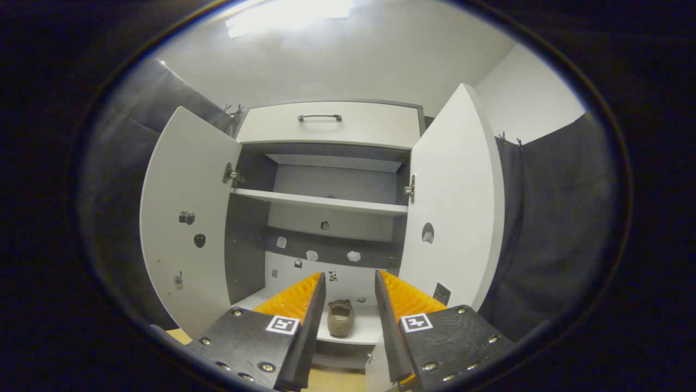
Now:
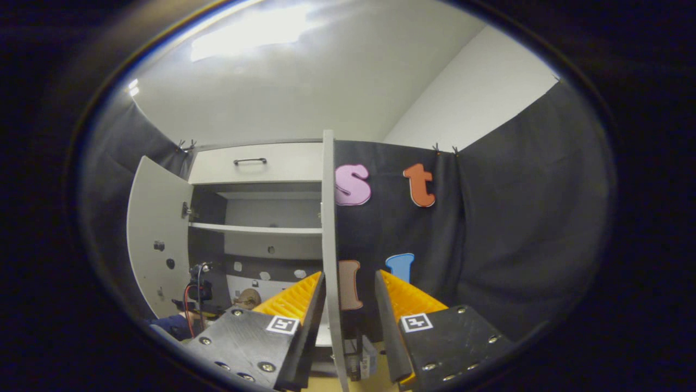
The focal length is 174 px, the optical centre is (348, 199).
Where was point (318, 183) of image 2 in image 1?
[404, 150]
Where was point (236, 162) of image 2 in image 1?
[301, 118]
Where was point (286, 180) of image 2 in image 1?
[368, 143]
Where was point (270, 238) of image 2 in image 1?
[325, 212]
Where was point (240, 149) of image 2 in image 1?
[305, 105]
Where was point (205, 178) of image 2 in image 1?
[259, 136]
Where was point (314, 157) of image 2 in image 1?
[398, 120]
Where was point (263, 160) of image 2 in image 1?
[337, 117]
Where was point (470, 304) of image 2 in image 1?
[506, 308]
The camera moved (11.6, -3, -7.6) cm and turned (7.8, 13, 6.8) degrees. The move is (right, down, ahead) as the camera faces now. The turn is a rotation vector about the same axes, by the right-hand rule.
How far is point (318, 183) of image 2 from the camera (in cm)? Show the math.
Same point in image 1: (404, 150)
Lens distortion: too large to triangulate
Depth by eye: about 48.8 cm
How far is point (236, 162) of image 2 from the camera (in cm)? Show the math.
Same point in image 1: (301, 118)
Lens distortion: too large to triangulate
Depth by eye: about 45.2 cm
